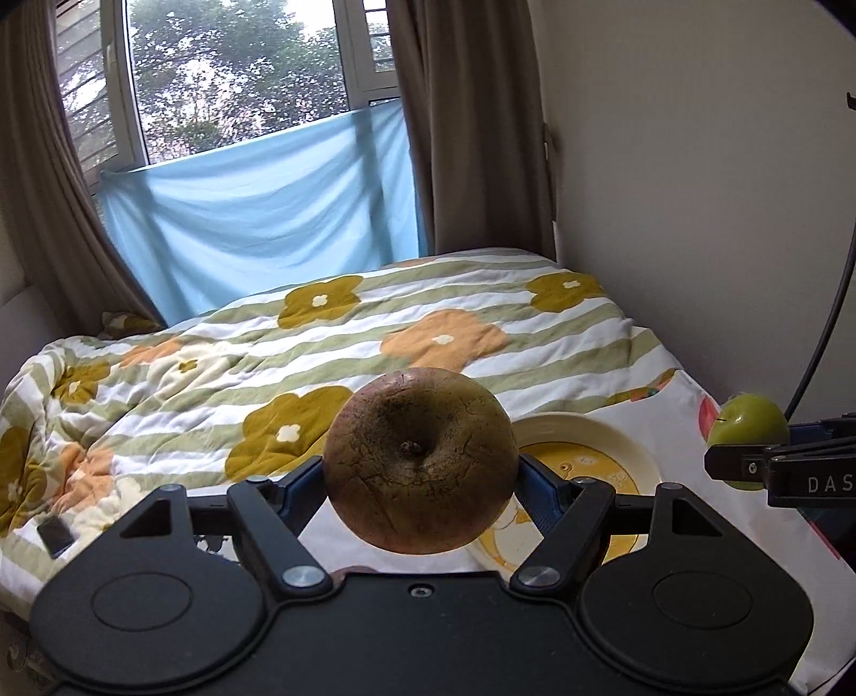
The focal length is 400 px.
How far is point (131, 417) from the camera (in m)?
0.866
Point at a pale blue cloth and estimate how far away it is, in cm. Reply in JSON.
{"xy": [262, 213], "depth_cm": 140.9}
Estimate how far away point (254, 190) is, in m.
1.350
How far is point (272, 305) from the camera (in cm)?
123.3
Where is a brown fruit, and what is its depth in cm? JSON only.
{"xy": [420, 460], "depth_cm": 12.3}
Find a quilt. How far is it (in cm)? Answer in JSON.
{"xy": [332, 364], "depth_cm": 92.2}
